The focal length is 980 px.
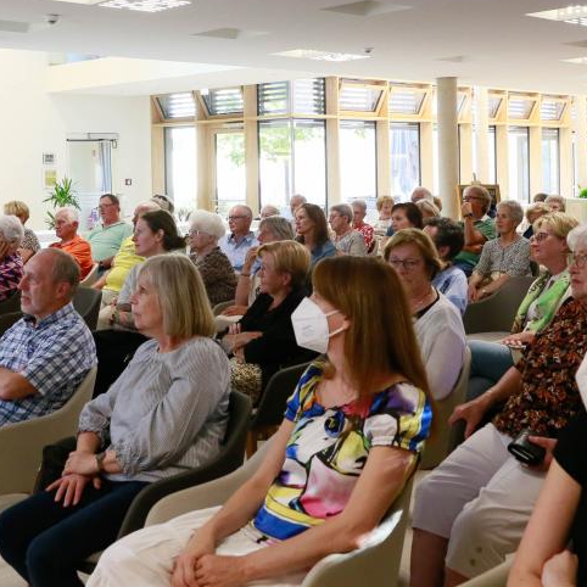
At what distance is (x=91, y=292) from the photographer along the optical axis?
5880 millimetres

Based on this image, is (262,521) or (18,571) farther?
(18,571)

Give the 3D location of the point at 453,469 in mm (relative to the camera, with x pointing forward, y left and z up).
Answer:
(2999, -495, -544)

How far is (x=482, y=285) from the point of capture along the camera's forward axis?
725 cm

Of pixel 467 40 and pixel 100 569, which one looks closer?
pixel 100 569

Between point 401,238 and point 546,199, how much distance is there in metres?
8.25

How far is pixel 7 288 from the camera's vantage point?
636cm

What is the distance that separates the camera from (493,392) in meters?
3.39

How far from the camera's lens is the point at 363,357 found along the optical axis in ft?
7.87

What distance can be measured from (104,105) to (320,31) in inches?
347

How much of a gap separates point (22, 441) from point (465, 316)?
10.9 feet

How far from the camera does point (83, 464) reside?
304 cm

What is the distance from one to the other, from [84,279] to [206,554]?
6.02 meters

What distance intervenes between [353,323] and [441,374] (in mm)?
1264

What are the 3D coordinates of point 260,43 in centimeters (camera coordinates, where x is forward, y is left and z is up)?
(1176, 40, 300)

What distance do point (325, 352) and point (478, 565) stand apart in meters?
0.77

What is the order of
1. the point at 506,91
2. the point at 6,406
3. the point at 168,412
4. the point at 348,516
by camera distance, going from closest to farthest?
the point at 348,516 < the point at 168,412 < the point at 6,406 < the point at 506,91

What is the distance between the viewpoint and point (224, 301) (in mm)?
6300

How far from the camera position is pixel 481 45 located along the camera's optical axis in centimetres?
1221

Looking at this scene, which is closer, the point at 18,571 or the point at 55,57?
the point at 18,571

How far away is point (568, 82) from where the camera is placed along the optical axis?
58.5ft

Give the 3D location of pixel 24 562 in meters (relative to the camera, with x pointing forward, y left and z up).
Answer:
(2.91, 0.80, -0.80)

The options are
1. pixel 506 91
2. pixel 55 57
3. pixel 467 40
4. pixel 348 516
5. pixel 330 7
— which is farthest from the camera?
pixel 506 91
